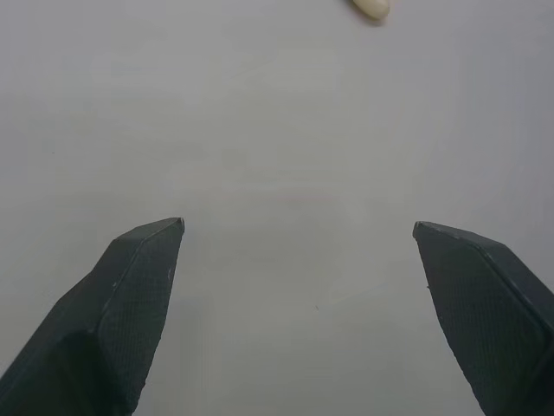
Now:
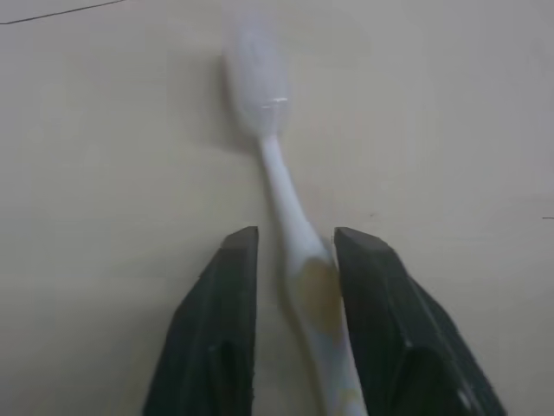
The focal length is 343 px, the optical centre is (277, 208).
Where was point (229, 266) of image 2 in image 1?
on the gripper
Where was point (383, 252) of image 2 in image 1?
on the gripper
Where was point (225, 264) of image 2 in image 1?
on the gripper
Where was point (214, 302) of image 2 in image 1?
on the gripper
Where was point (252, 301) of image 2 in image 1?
on the gripper
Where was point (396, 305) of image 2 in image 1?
on the gripper
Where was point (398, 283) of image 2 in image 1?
on the gripper
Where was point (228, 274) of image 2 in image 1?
on the gripper
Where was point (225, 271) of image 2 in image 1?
on the gripper
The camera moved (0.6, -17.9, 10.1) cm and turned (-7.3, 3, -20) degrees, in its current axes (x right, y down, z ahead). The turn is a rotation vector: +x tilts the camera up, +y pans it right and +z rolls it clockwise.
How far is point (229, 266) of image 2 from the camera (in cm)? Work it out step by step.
In image 1: it moves with the camera, so can't triangulate
Depth ≈ 7.2 cm
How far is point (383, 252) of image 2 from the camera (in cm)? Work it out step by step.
In image 1: it moves with the camera, so can't triangulate
Depth ≈ 7.5 cm
